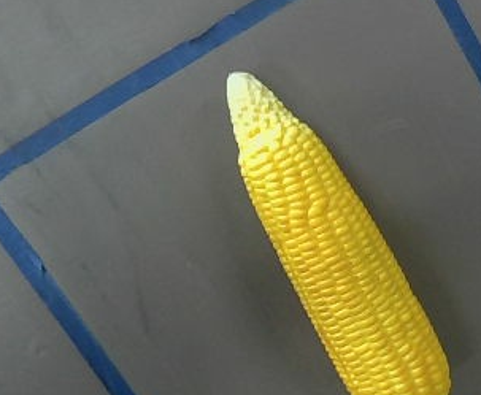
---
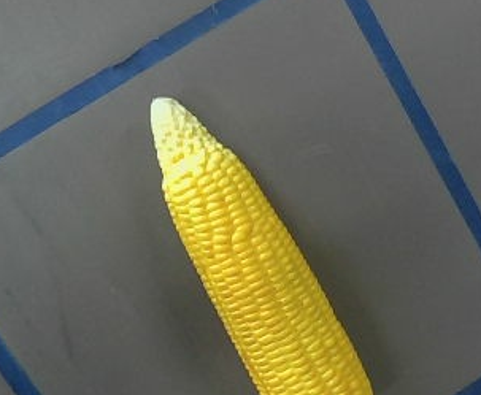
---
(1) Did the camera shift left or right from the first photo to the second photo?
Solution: right
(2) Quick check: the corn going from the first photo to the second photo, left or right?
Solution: left
